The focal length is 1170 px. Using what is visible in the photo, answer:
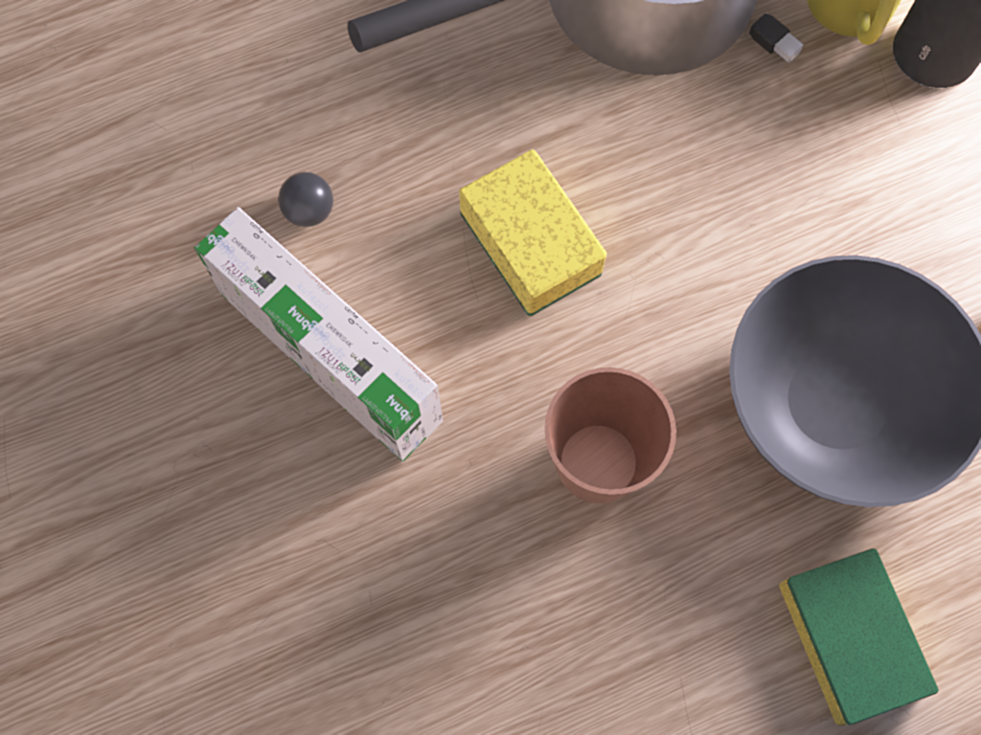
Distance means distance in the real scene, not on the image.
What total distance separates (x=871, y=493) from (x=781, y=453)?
63 mm

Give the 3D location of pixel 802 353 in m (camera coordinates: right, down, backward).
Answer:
(0.220, -0.010, -0.824)

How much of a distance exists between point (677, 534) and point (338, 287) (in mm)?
297

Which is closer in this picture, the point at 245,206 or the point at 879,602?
the point at 879,602

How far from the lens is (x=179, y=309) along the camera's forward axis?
33.11 inches

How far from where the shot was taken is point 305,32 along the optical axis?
912mm

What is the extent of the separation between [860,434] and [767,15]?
332 millimetres

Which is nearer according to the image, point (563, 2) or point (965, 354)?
point (965, 354)

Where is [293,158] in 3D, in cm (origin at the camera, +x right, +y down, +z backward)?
(-14.8, -15.7, -87.8)

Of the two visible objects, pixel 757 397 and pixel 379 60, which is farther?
pixel 379 60

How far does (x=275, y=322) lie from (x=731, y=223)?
0.34 m

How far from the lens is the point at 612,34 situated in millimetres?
861

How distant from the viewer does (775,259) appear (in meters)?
0.85

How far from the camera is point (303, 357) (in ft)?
2.54

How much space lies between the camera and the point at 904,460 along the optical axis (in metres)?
0.79

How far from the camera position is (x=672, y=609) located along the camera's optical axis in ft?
2.54

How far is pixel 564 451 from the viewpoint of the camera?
31.64 inches
